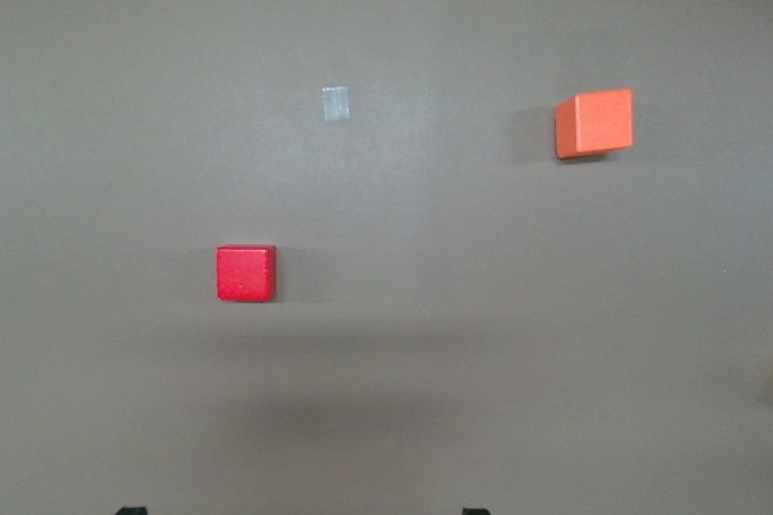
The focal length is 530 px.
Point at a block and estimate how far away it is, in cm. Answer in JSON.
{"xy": [596, 122], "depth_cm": 46.0}
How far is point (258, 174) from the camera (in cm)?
51.7
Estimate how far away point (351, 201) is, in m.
0.520
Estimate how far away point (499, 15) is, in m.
0.485
